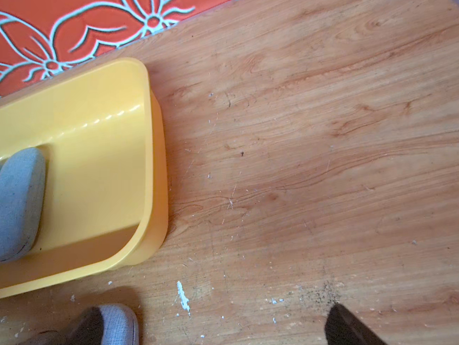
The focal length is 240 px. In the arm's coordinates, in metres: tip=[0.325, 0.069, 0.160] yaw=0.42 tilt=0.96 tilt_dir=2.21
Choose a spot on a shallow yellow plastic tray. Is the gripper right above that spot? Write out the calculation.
Shallow yellow plastic tray: at (92, 120)
Spot straight below the gripper: (264, 315)
Gap right in the picture ~ -0.244 m
Gap up in the picture ~ 0.251 m
Picture right, in the arm's axes = (cos(yaw), sin(yaw)) = (cos(0.42), sin(0.42)) = (0.913, 0.408)
Picture up, in the arm's axes = (-sin(yaw), cos(yaw)) = (-0.408, 0.913)
Move = gap right * picture right + gap up * picture up = -0.244 * (0.913, 0.408) + 0.251 * (-0.408, 0.913) = (-0.325, 0.130) m
Goal = tip + move = (0.325, 0.069) + (-0.325, 0.130) = (0.000, 0.199) m
Distance to move = sqrt((-0.325)**2 + 0.130**2) = 0.350 m
Lined up (within 0.02 m)? 0.350 >= 0.02, so no
